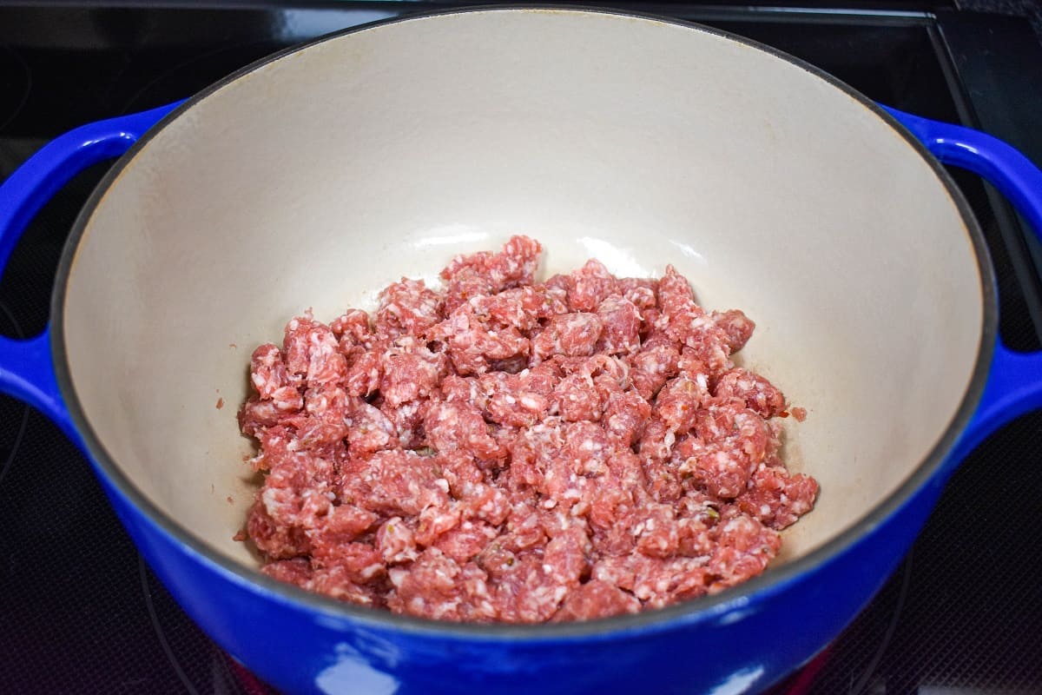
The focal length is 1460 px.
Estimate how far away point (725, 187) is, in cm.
45.9
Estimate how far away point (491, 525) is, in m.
0.392
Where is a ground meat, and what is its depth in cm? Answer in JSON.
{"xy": [517, 445], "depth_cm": 40.8}
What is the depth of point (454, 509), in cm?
38.6
